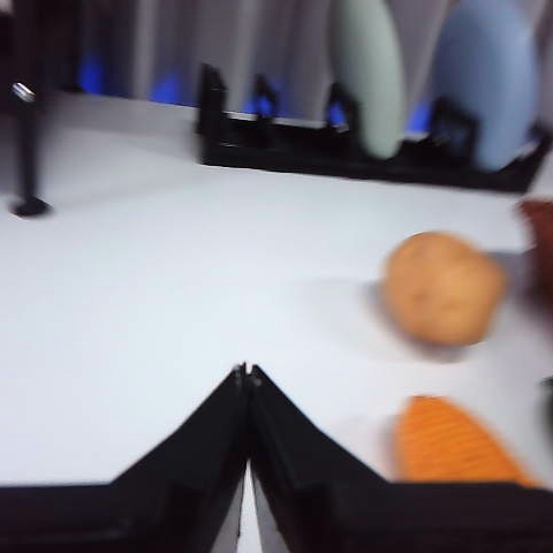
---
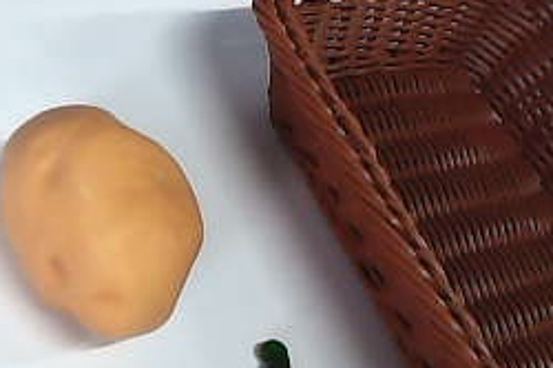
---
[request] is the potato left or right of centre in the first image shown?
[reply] right
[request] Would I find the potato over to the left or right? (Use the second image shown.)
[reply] left
